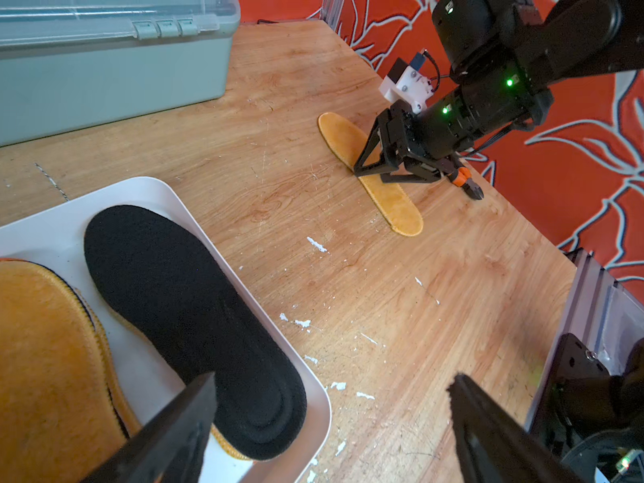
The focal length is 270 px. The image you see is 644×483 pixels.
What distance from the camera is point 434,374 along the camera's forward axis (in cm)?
29.3

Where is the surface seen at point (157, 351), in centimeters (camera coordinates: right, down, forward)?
(-13.4, 8.4, 22.7)

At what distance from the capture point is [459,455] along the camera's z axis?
0.088 metres

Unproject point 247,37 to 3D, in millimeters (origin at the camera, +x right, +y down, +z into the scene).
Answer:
(-131, -339, 473)

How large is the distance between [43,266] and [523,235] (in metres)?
0.609

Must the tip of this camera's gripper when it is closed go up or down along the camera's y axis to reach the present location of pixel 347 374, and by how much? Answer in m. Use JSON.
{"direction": "down", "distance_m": 0.073}

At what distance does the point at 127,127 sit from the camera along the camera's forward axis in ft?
1.035

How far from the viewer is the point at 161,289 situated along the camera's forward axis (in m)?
0.224

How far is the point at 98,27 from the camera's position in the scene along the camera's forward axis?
0.226 meters

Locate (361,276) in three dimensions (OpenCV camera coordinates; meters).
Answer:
(0.048, 0.038, 0.321)

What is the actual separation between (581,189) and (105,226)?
2.254ft

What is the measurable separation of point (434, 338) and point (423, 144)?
0.210 meters

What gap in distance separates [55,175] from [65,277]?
10.6 cm

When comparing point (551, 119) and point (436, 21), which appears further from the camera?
point (551, 119)

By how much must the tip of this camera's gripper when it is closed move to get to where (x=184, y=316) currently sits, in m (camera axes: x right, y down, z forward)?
(-0.112, 0.008, 0.125)

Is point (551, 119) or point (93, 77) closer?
point (93, 77)

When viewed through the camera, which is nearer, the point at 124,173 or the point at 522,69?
the point at 522,69

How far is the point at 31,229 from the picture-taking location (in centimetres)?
21.7

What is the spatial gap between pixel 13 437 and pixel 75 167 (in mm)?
220

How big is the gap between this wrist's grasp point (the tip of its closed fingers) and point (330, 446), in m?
0.181

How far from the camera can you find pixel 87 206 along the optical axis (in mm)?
237

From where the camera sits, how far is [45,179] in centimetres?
26.4

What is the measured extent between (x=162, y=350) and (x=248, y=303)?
0.070 metres

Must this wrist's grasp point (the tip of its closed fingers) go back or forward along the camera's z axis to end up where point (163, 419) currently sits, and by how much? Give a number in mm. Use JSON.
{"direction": "back", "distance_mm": 22}

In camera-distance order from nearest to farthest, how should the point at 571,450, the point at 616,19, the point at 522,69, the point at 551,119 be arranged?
1. the point at 616,19
2. the point at 522,69
3. the point at 571,450
4. the point at 551,119

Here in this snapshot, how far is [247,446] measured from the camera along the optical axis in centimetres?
19.7

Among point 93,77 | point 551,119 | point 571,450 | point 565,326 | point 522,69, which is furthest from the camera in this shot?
point 551,119
